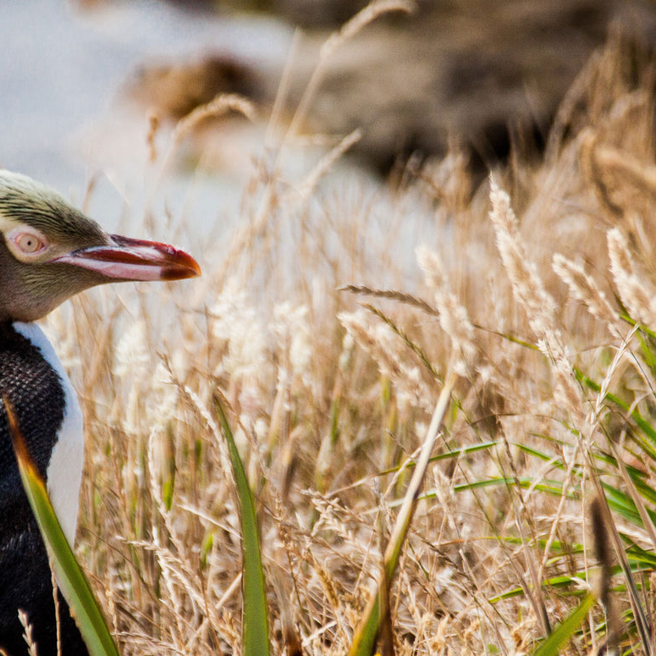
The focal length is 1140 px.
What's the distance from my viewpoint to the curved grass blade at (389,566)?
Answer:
Around 55 cm.
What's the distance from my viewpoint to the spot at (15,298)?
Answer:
Around 79 cm.
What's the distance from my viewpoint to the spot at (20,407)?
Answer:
Around 74 cm.
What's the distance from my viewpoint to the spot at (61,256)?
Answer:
Around 80 cm.
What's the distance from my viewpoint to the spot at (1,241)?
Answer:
Around 77 cm.
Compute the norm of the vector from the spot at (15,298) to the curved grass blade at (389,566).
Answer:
Around 35 cm.
